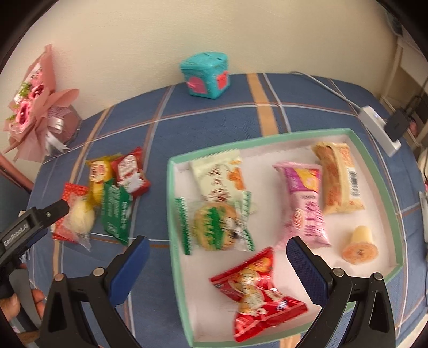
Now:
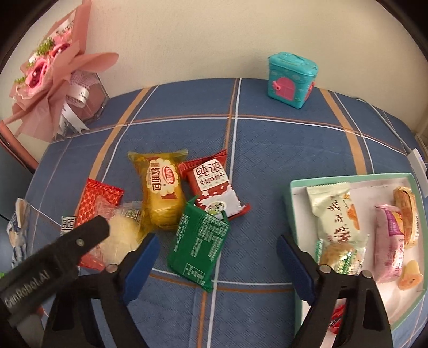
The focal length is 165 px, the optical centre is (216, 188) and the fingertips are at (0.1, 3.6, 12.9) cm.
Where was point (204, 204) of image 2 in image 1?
[120, 184]
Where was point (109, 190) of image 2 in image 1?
[79, 188]
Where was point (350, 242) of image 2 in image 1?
[229, 202]
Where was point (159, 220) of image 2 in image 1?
[98, 199]
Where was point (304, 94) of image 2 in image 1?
[213, 85]
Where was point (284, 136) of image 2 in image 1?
[190, 125]
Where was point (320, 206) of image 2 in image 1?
[200, 174]
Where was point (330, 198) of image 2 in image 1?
[214, 165]
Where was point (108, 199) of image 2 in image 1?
[78, 194]
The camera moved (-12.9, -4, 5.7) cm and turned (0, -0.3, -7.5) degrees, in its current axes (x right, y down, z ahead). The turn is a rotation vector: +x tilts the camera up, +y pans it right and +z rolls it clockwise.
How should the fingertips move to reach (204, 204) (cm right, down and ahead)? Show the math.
Same point in image 1: (120, 184)
Lens distortion: too large to triangulate
Depth ≈ 16.2 cm
Right of the camera = (x - centre x) · depth / focal length = (204 - 216) · 16.2 / 165 = -1.2 cm
Down from the camera = (y - centre y) · depth / focal length = (204 - 188) · 16.2 / 165 = 1.6 cm
Offset = (right, down, depth) - fingertips = (-1.2, 1.6, 16.2) - (0.1, 3.6, 12.9) = (-1.3, -2.0, 3.3) cm
Between the fingers? no
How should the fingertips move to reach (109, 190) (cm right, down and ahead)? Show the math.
Same point in image 1: (79, 188)
Lens distortion: too large to triangulate
Depth ≈ 19.9 cm
Right of the camera ≈ -15.2 cm
Down from the camera ≈ 0.3 cm
Offset = (right, down, depth) - fingertips = (-15.2, 0.3, 19.9) - (0.1, 3.6, 12.9) = (-15.3, -3.3, 7.0) cm
Between the fingers? no
